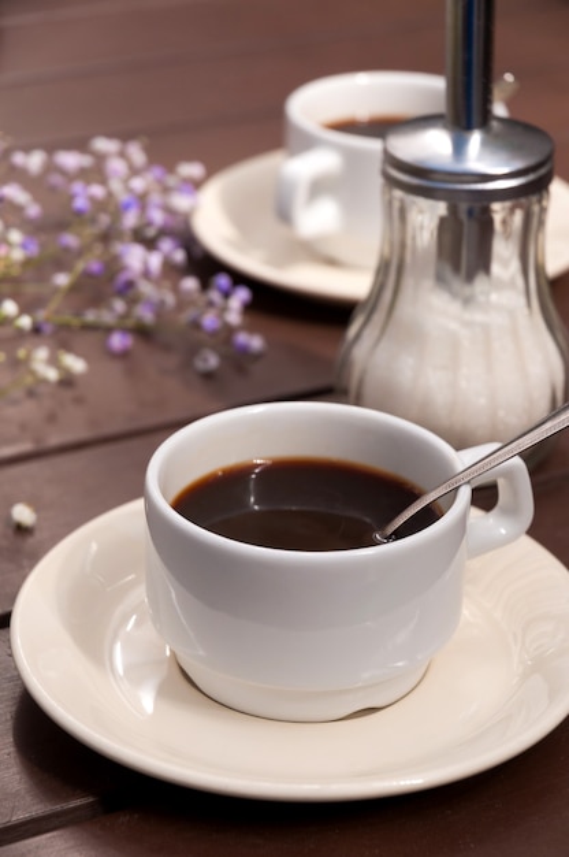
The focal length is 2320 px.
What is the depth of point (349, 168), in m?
0.942
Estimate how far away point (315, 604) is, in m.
0.655
